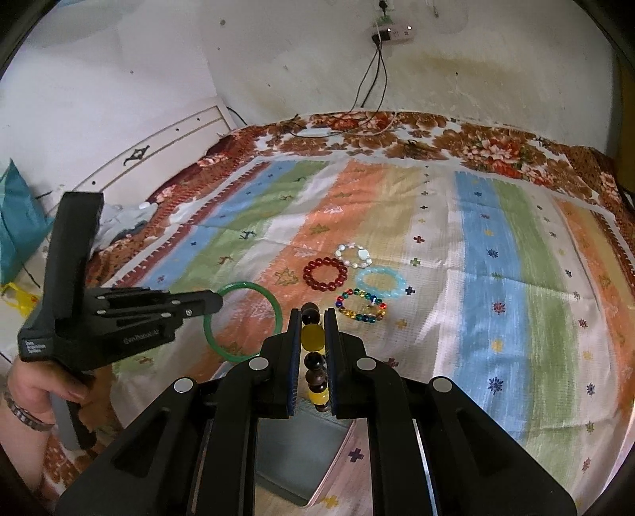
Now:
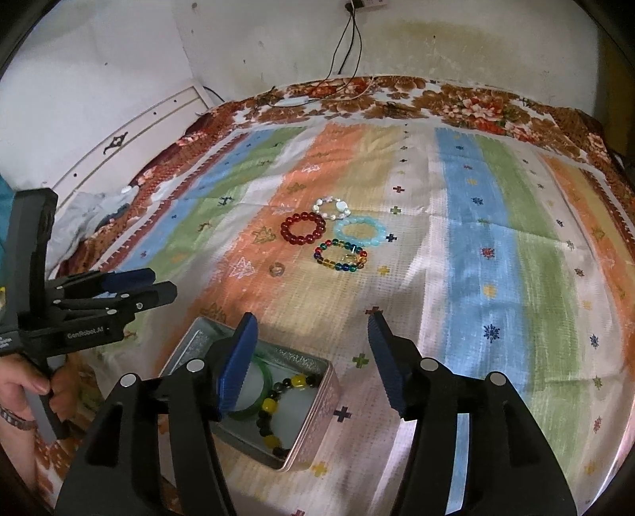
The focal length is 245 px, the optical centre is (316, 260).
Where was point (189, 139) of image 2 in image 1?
[210, 161]
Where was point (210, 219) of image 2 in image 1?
[231, 252]
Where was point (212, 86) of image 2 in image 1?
[235, 107]
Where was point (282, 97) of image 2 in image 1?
[305, 127]
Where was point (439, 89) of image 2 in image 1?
[459, 129]
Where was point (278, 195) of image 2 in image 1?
[300, 235]
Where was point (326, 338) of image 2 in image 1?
hidden
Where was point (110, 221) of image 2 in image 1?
[127, 236]
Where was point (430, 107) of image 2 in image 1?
[449, 147]
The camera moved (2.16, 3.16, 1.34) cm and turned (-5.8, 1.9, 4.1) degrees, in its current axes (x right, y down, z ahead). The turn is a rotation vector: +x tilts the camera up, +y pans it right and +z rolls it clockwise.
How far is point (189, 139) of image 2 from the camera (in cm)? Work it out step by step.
In image 1: (210, 161)
Lens distortion: too large to triangulate
Depth ~ 86.5 cm
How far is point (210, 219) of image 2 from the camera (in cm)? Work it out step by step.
In image 1: (231, 252)
Lens distortion: too large to triangulate
Depth ~ 44.0 cm
